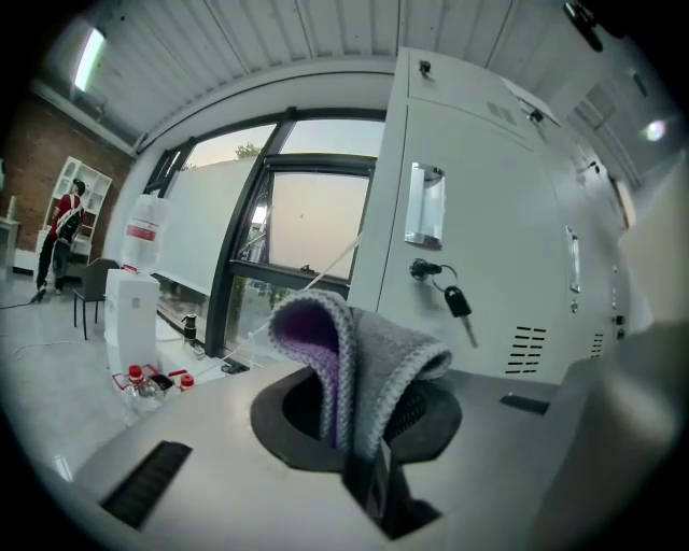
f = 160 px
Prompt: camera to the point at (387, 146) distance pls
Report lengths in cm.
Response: Roughly 18 centimetres

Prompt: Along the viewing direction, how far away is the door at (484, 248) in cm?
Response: Roughly 15 centimetres

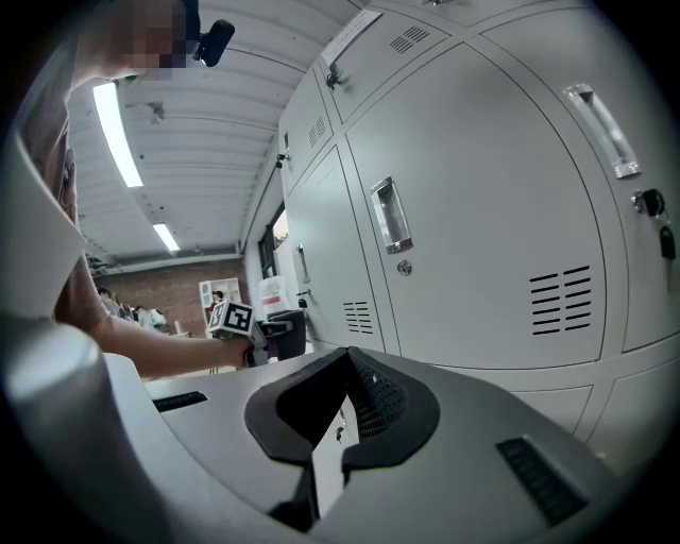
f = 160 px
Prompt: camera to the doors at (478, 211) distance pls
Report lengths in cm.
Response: Roughly 13 centimetres

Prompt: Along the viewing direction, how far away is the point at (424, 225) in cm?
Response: Roughly 18 centimetres

